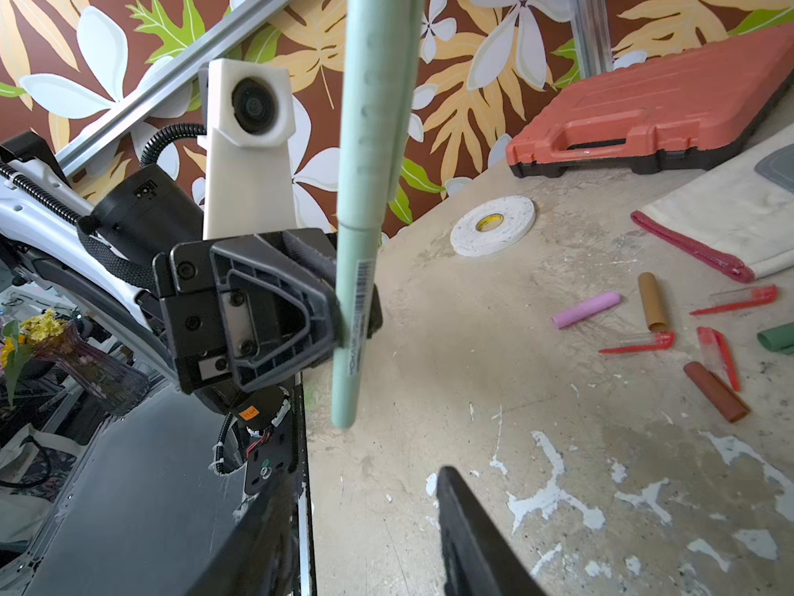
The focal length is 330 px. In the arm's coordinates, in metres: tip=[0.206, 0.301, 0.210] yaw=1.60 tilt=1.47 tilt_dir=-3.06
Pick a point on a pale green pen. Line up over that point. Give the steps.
Pale green pen: at (382, 28)
Going straight down, the gripper lands: below the image
Gap right in the image ≈ 0.053 m
Gap up in the image ≈ 0.032 m
Image right, in the arm's axes = (cos(yaw), sin(yaw)) = (cos(1.60), sin(1.60)) = (-0.029, 1.000)
Image up, in the arm's axes = (-sin(yaw), cos(yaw)) = (-1.000, -0.029)
Move = gap right × image right + gap up × image up = 0.053 × (-0.029, 1.000) + 0.032 × (-1.000, -0.029) = (-0.034, 0.052) m
Goal = tip + move = (0.206, 0.301) + (-0.034, 0.052) = (0.172, 0.353) m
Distance to move = √((-0.034)² + 0.052²) = 0.062 m
Lined up already (within 0.02 m)? 0.062 ≥ 0.02, so no
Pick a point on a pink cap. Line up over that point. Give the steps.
Pink cap: at (611, 299)
Going straight down, the gripper lands: below the image
Gap right in the image ≈ 0.163 m
Gap up in the image ≈ 0.208 m
Image right, in the arm's axes = (cos(yaw), sin(yaw)) = (cos(1.60), sin(1.60)) = (-0.029, 1.000)
Image up, in the arm's axes = (-sin(yaw), cos(yaw)) = (-1.000, -0.029)
Move = gap right × image right + gap up × image up = 0.163 × (-0.029, 1.000) + 0.208 × (-1.000, -0.029) = (-0.213, 0.157) m
Goal = tip + move = (0.206, 0.301) + (-0.213, 0.157) = (-0.007, 0.458) m
Distance to move = √((-0.213)² + 0.157²) = 0.265 m
Lined up already (within 0.02 m)? 0.265 ≥ 0.02, so no
